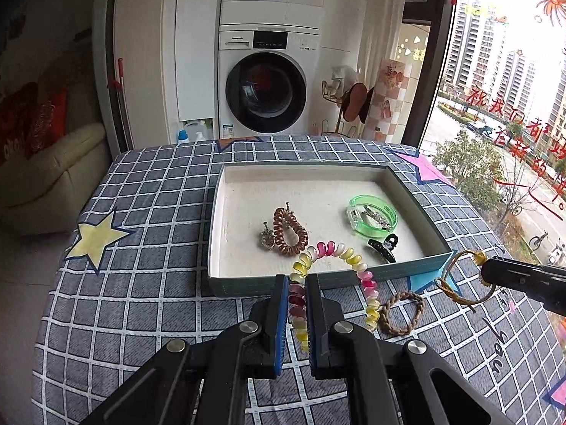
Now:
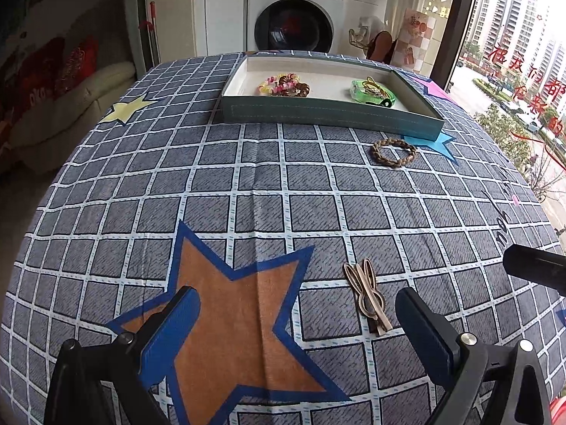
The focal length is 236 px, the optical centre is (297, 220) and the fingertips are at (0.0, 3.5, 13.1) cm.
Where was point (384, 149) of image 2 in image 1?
[393, 309]
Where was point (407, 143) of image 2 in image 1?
[415, 294]
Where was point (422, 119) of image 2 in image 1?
[430, 260]
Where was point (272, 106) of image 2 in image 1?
[269, 284]
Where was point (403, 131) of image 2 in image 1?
[410, 272]
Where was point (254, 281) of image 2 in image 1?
out of view
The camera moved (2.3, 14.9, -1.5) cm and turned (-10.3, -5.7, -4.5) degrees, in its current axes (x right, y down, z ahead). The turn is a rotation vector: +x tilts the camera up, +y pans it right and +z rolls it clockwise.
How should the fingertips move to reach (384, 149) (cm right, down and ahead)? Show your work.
Same point in image 1: (393, 309)
Lens distortion: too large to triangulate
Depth ≈ 25.5 cm
Right of the camera ≈ 10.2 cm
Down from the camera ≈ -8.4 cm
Offset = (right, down, depth) - fingertips = (10.2, -8.4, 25.5) - (0.0, 3.5, 13.1) = (10.2, -11.9, 12.4) cm
Would closing now pinch that exact spot? no
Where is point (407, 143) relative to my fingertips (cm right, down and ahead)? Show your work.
Same point in image 1: (415, 294)
Lens distortion: too large to triangulate
Depth ≈ 25.5 cm
Right of the camera ≈ 13.4 cm
Down from the camera ≈ -9.3 cm
Offset = (right, down, depth) - fingertips = (13.4, -9.3, 25.5) - (0.0, 3.5, 13.1) = (13.4, -12.8, 12.4) cm
Would closing now pinch that exact spot? no
